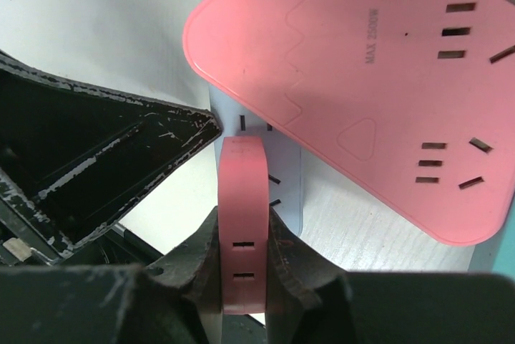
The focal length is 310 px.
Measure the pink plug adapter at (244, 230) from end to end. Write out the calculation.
Physical span ≈ 6.7 cm
Edges: (244, 136), (244, 314)
Apparent span = 314 - 136 = 178 px
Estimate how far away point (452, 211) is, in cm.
10.3
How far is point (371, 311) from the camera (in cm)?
3.4
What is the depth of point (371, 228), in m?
0.167
